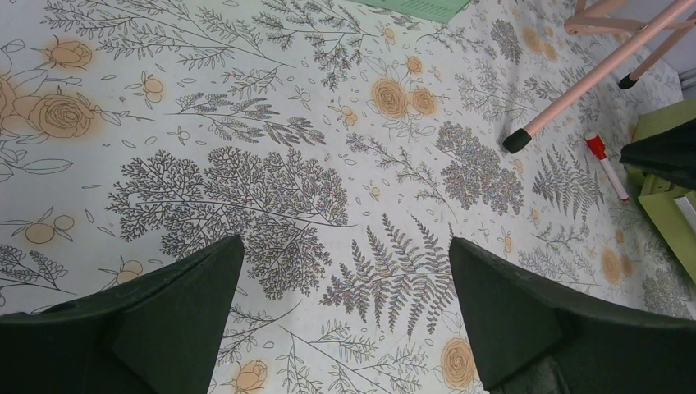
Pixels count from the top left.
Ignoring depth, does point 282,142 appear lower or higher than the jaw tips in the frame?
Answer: Higher.
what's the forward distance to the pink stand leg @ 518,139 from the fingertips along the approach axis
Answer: 21.1 centimetres.
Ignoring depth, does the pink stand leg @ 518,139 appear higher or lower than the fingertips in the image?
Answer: Higher.
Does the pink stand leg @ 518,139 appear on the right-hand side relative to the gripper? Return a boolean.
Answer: True
